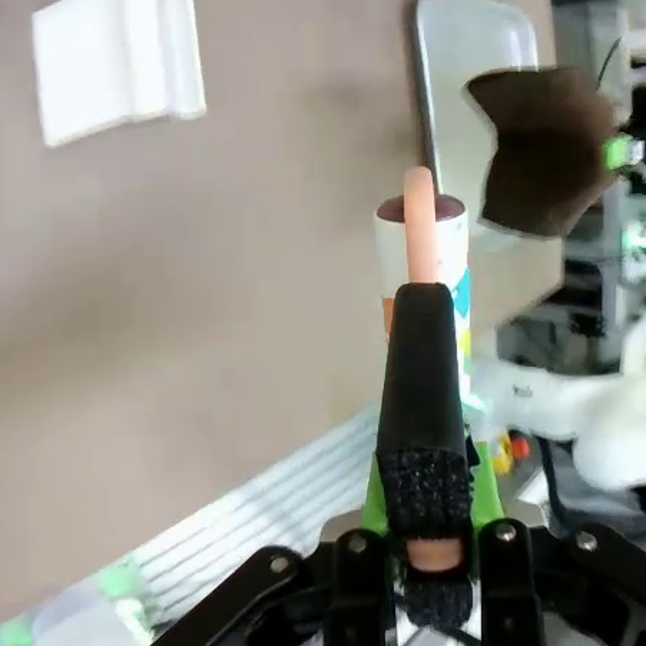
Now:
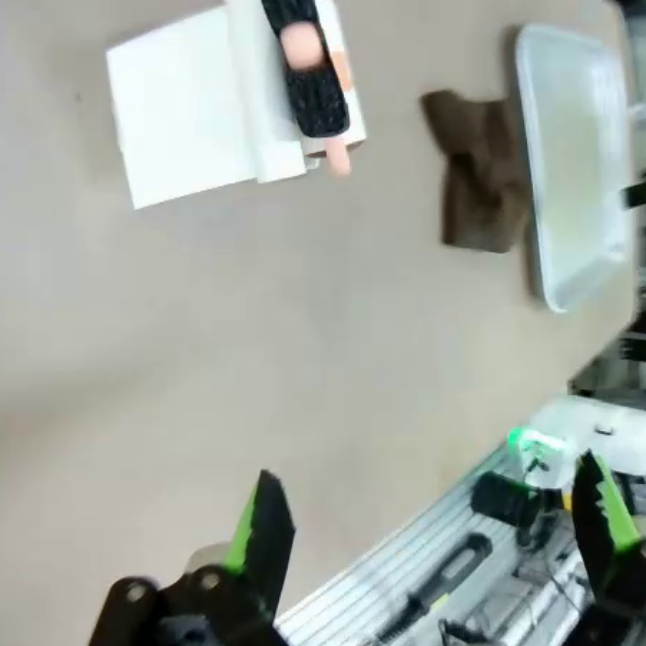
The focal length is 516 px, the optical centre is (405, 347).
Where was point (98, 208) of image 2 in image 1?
[14, 144]
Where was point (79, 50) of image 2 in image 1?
[9, 19]
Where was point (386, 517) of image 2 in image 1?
[273, 442]
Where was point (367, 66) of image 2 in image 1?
[263, 26]
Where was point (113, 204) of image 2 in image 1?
[27, 141]
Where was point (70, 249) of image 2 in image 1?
out of view
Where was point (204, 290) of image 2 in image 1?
[98, 215]
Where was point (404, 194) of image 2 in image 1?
[294, 139]
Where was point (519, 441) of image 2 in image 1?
hidden
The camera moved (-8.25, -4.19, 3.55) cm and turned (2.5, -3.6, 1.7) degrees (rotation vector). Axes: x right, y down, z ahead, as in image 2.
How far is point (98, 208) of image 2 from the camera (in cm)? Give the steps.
Match in image 1: (14, 144)
Lens distortion: too large to triangulate
Estimated depth ≈ 25.9 cm
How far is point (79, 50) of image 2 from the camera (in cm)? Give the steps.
Match in image 1: (9, 19)
Lens distortion: too large to triangulate
Estimated depth ≈ 22.7 cm
